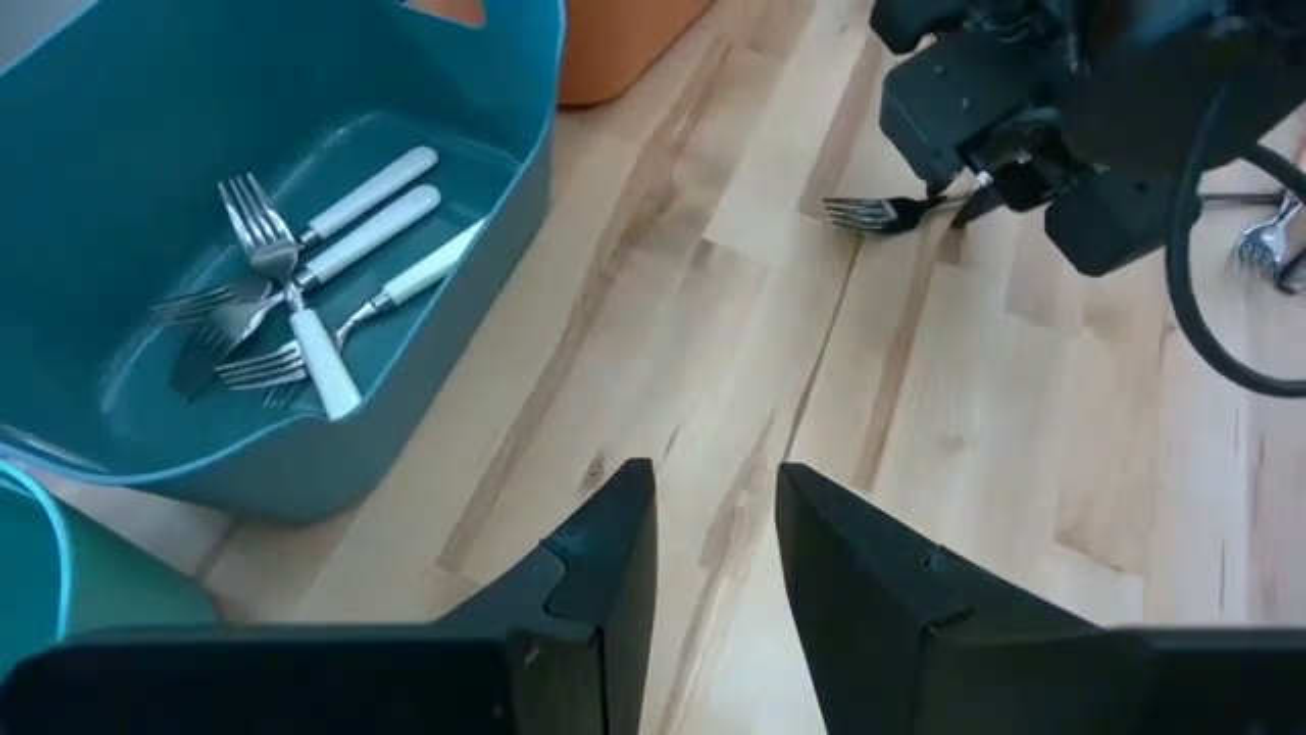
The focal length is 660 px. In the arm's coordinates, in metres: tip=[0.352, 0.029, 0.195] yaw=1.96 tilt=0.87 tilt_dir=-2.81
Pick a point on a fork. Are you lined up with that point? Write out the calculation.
Fork: at (184, 309)
Going straight down, the gripper lands at: (653, 649)
Offset right in the image ≈ -0.241 m
Offset up in the image ≈ 0.157 m
Image right, in the arm's axes = (cos(yaw), sin(yaw)) = (cos(1.96), sin(1.96)) = (-0.379, 0.925)
Image up, in the arm's axes = (-sin(yaw), cos(yaw)) = (-0.925, -0.379)
Move = offset right · image right + offset up · image up = -0.241 · (-0.379, 0.925) + 0.157 · (-0.925, -0.379) = (-0.054, -0.282) m
New position = tip + move = (0.352, 0.029) + (-0.054, -0.282) = (0.298, -0.253) m
Length of the move = √((-0.054)² + (-0.282)²) = 0.287 m
Lined up (within 0.02 m)? 0.287 ≥ 0.02, so no
